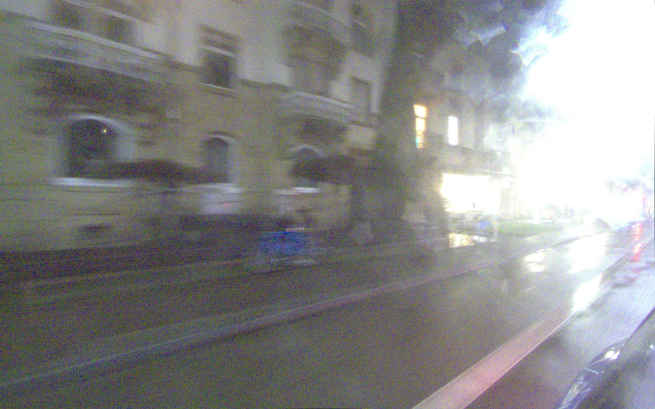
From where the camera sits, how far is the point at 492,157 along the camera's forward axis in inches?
1025

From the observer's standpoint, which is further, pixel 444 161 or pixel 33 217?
pixel 444 161

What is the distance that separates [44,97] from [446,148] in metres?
20.2

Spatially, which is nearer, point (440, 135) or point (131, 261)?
point (131, 261)

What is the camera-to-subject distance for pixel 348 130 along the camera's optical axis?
16167mm

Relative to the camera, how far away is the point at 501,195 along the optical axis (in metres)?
27.1

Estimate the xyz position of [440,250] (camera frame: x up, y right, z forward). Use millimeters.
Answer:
(-1441, 3550, 10277)

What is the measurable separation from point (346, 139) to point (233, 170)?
16.5 feet

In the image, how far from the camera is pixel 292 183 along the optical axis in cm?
1397

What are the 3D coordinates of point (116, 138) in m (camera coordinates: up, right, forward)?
(1.91, -6.54, 10.74)

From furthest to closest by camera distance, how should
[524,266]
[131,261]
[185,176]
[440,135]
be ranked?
[440,135]
[524,266]
[185,176]
[131,261]

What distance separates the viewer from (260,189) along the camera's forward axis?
13.5 m

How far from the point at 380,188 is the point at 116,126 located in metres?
8.27

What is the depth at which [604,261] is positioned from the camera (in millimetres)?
8968

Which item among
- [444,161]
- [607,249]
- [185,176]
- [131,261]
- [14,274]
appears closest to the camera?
[14,274]

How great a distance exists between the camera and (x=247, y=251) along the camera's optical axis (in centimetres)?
722

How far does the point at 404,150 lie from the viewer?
10.3m

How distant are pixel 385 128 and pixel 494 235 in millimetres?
7767

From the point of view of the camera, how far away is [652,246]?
12.4 meters

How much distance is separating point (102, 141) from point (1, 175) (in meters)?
6.21

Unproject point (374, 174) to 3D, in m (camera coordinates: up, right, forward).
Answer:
(0.80, 1.66, 10.95)

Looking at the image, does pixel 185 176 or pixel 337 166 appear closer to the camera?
pixel 185 176

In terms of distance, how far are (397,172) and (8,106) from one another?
10.5 meters
